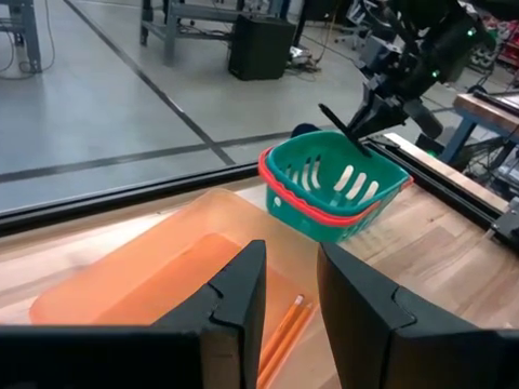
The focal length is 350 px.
Query: To line the tool tip up with the orange bin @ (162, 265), do you move up or down in the image?
Result: down
Query: Depth estimate for the orange bin, please.
Result: 16.0 inches
Query: teleop check: sideways distance from claw to the orange bin?
Result: left: 5.1 inches
